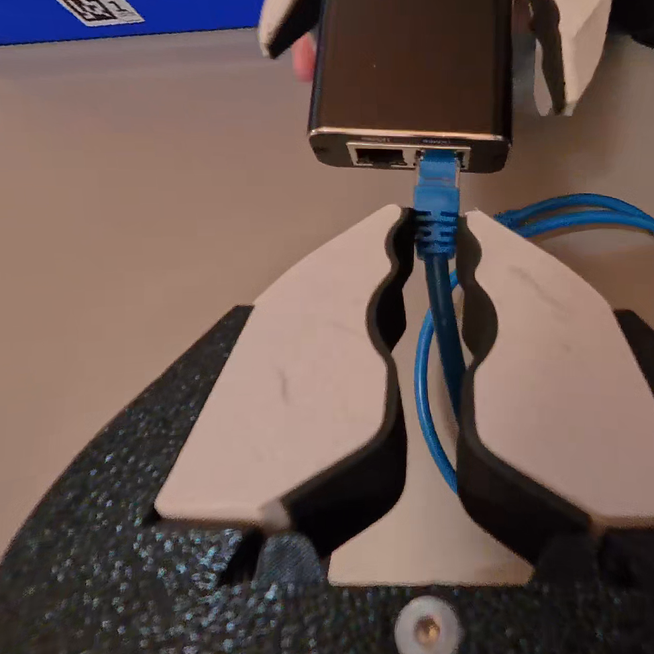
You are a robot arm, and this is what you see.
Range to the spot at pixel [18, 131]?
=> 38.2 cm.
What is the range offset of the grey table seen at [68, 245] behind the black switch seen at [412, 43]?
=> 22.2 cm.
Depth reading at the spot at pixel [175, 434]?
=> 7.9 cm.
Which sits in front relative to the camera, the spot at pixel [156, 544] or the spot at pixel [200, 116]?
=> The spot at pixel [156, 544].
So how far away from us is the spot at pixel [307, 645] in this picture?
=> 5.3 cm.
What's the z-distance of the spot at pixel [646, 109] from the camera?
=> 26.2 cm.
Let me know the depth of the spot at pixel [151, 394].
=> 8.6 cm.
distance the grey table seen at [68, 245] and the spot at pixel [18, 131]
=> 9.5 cm.
